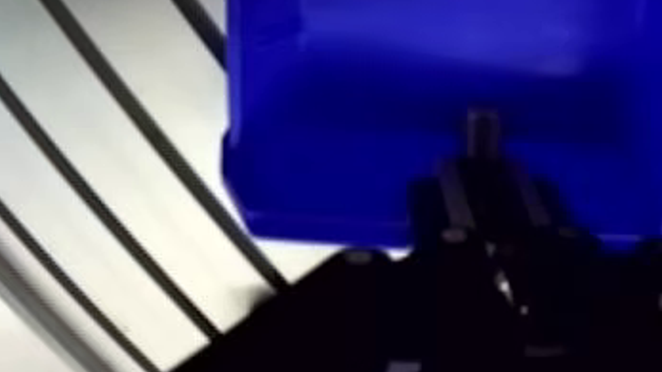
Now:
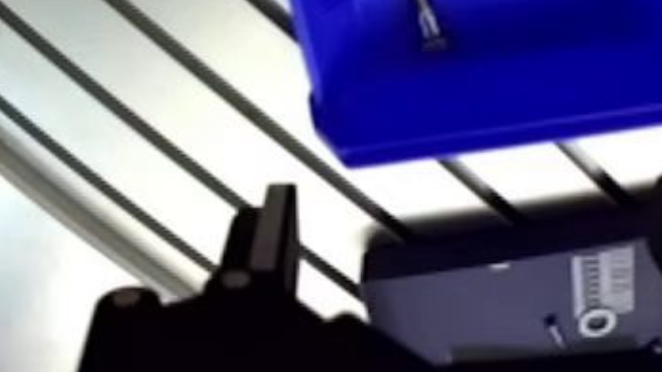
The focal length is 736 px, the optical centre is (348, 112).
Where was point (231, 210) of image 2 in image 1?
[109, 237]
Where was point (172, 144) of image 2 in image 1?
[59, 148]
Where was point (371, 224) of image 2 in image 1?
[259, 285]
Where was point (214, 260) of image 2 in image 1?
[81, 285]
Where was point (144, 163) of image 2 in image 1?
[23, 162]
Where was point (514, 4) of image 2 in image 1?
[480, 81]
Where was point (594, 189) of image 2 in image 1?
hidden
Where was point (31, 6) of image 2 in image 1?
out of view
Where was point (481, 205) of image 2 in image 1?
hidden
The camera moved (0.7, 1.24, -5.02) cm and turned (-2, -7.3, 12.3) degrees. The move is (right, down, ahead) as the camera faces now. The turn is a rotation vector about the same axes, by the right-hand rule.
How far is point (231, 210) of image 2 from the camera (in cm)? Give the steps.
Match in image 1: (109, 237)
Lens distortion: too large to triangulate
Depth by eye: about 40.3 cm
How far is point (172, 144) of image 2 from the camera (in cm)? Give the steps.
Match in image 1: (59, 148)
Lens distortion: too large to triangulate
Depth by eye: about 39.5 cm
